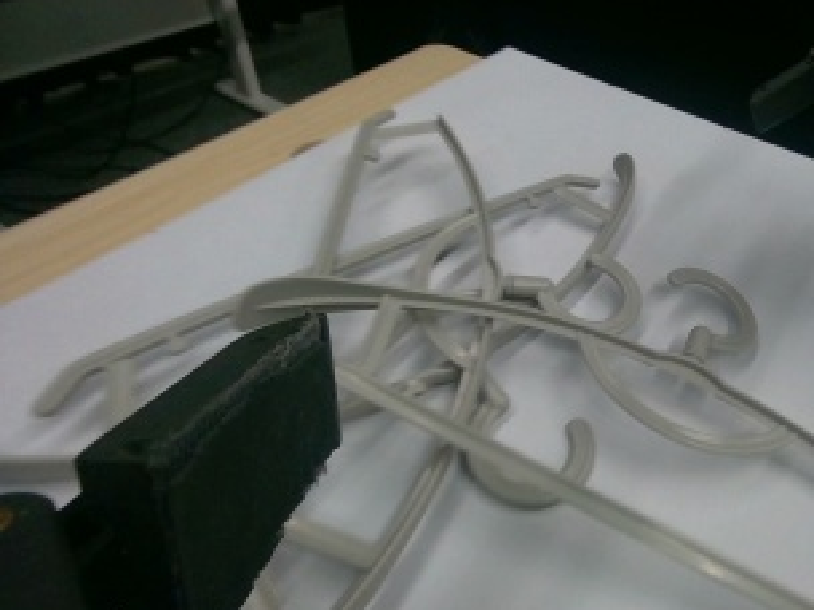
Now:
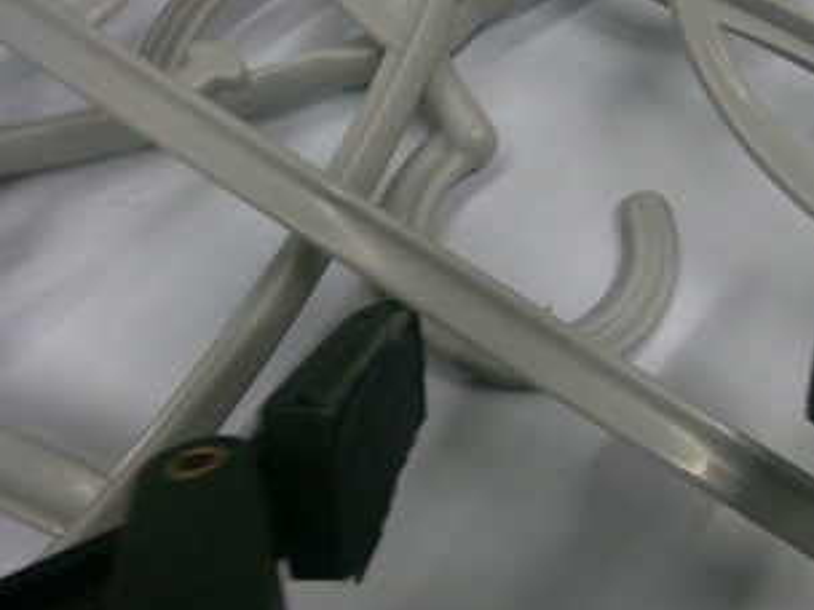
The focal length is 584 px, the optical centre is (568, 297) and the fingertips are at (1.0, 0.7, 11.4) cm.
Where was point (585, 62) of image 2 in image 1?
[543, 361]
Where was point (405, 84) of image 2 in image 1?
[475, 386]
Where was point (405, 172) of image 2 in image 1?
[473, 419]
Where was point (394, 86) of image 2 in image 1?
[471, 388]
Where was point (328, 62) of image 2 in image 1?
[434, 375]
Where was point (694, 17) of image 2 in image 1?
[587, 346]
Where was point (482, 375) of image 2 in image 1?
[519, 502]
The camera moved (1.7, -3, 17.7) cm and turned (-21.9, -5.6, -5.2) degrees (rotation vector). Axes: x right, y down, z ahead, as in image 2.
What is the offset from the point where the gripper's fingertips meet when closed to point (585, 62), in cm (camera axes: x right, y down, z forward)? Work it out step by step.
Same point in image 1: (543, 361)
Lens distortion: small
Without the rotation = (543, 361) rotated by (21.9, 5.6, 5.2) degrees = (605, 134)
Disparity in y = 134 - 62 = 72 px
Pixels from centre = 134 - 297 = -163 px
Depth = (focal length * move down - pixels from centre * move ahead) / disparity = (584 * (-3) - (-163) * 17.7) / 72 = (-1752 - (-2885.1)) / 72 = 1133.1 / 72 = 15.7 cm
Right of the camera = (x - centre x) * depth / focal length = (585 - 568) * 15.7 / 584 = 0.5 cm
Down from the camera = (y - centre y) * depth / focal length = (62 - 297) * 15.7 / 584 = -6.3 cm
Offset = (right, down, depth) - fingertips = (0.5, -6.3, 15.7) - (1.0, 0.7, 11.4) = (-0.5, -7.0, 4.3) cm
Would closing now pinch that exact spot? no
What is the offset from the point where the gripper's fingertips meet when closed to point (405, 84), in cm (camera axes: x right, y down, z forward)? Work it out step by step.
Same point in image 1: (475, 386)
Lens distortion: small
Without the rotation = (475, 386) rotated by (21.9, 5.6, 5.2) degrees = (535, 154)
Disparity in x = 535 - 405 = 130 px
Pixels from centre = 535 - 568 = -33 px
Depth = (focal length * move right - pixels from centre * move ahead) / disparity = (584 * 1.7 - (-33) * 17.7) / 130 = (992.8 - (-584.1)) / 130 = 1576.9 / 130 = 12.1 cm
Right of the camera = (x - centre x) * depth / focal length = (405 - 568) * 12.1 / 584 = -3.4 cm
Down from the camera = (y - centre y) * depth / focal length = (84 - 297) * 12.1 / 584 = -4.4 cm
Offset = (right, down, depth) - fingertips = (-3.4, -4.4, 12.1) - (1.0, 0.7, 11.4) = (-4.4, -5.1, 0.7) cm
Would closing now pinch that exact spot? no
